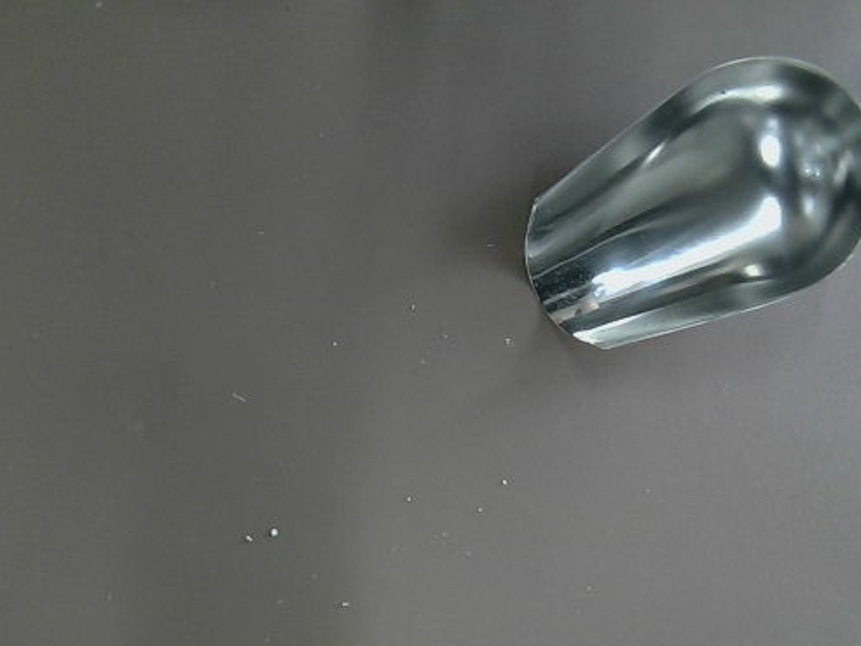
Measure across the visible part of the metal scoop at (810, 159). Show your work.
Real size ~ 8.5 cm
Endpoints: (744, 60), (860, 234)
Apparent size = sqrt((860 - 744)**2 + (234 - 60)**2) = 209 px
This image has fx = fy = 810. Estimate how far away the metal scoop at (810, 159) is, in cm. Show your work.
Distance from the camera = focal length * real size / apparent size = 810 * 8.5 / 209 = 32.9 cm
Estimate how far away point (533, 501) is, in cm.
36.5
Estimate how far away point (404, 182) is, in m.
0.355
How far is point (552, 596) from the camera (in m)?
0.368
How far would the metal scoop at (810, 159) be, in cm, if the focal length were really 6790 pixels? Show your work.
Distance from the camera = focal length * real size / apparent size = 6790 * 8.5 / 209 = 276.1 cm
